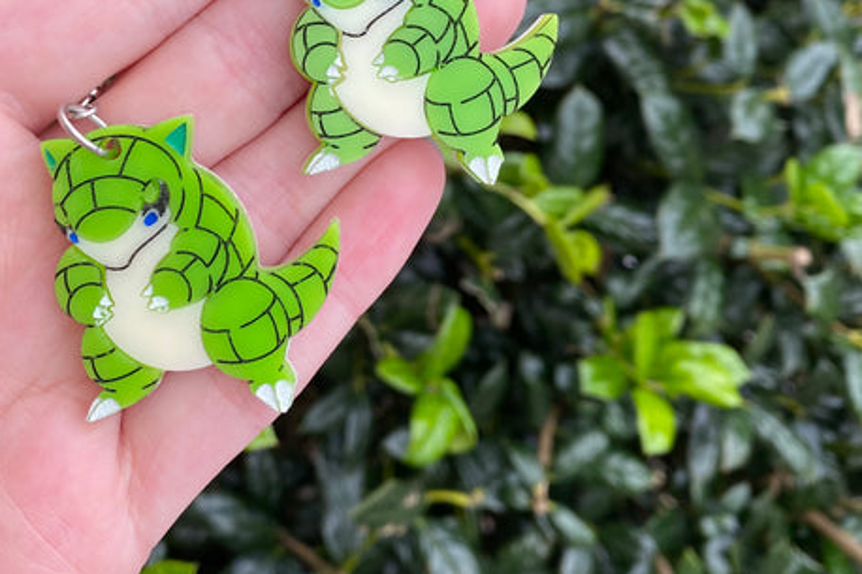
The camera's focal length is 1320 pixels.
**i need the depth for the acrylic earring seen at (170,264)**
0.175 m

